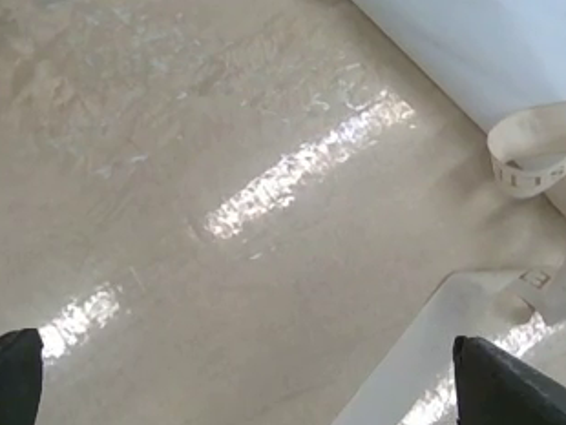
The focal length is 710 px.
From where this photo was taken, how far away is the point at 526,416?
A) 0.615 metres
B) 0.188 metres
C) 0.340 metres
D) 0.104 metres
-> D
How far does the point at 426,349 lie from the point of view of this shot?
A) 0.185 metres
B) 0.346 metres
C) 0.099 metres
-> B
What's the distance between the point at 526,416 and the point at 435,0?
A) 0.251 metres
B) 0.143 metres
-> A
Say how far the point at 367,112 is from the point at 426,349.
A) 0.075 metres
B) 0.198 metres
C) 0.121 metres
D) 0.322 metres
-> C
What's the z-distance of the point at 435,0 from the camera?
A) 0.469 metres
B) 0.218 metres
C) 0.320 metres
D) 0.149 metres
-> C
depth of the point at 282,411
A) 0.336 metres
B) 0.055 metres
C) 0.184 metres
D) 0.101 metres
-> A
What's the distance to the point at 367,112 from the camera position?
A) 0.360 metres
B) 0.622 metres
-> A
